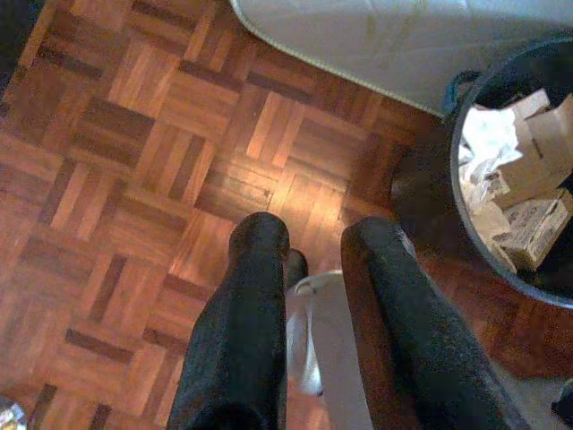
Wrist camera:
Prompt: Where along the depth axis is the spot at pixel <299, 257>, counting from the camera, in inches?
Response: around 24.6 in

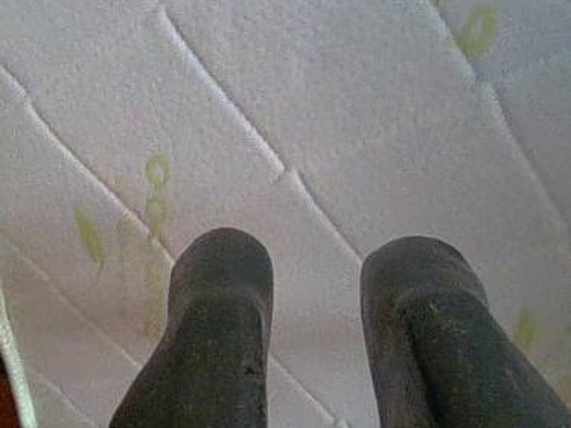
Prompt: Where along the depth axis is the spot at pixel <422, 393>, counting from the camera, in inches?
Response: around 2.6 in

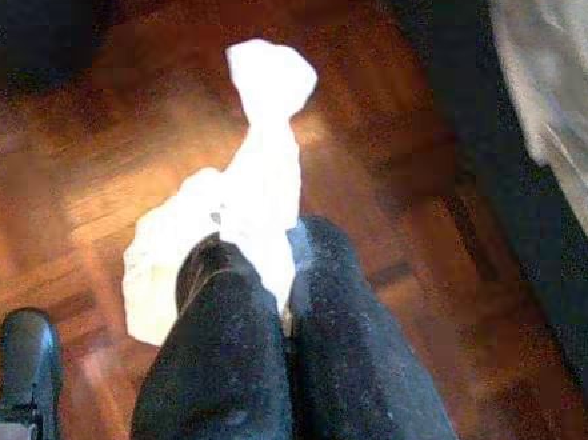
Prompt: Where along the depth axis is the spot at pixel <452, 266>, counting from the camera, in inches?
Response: around 26.9 in

